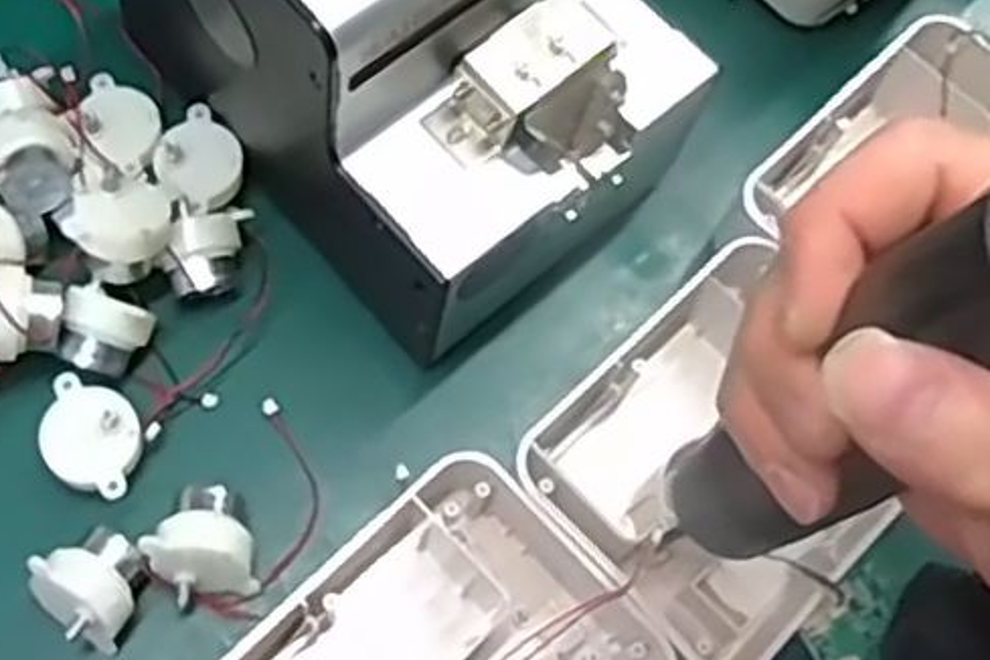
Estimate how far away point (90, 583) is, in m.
0.38
